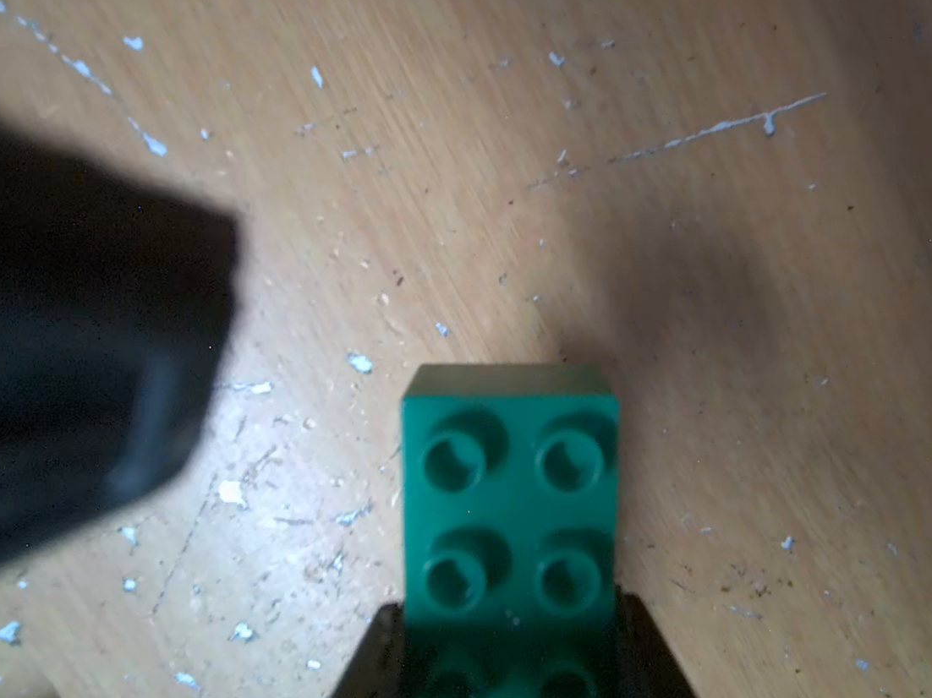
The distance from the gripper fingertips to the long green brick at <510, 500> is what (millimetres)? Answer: 30 millimetres
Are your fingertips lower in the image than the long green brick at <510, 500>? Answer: yes
